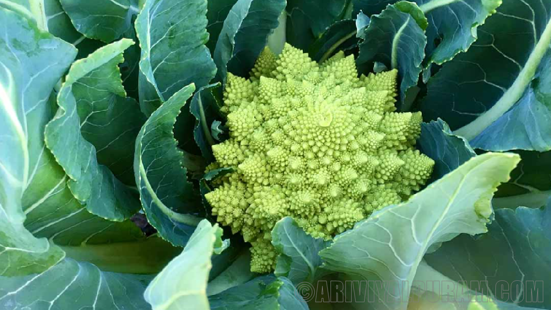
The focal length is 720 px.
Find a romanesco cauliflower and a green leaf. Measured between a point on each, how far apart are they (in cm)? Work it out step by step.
Romanesco cauliflower: pixel (311, 148), depth ≈ 56.2 cm
Green leaf: pixel (96, 131), depth ≈ 54.2 cm
Gap in the image plane ≈ 16.5 cm
Depth gap = 56.2 - 54.2 = 2.0 cm
Total distance = √(gap in the image plane² + depth gap²) = √(16.5² + 2.0²) = 16.6 cm
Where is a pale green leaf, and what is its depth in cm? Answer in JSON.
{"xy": [187, 272], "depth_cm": 41.4}
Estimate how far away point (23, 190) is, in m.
0.474
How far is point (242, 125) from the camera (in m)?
0.573
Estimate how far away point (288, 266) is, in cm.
53.7
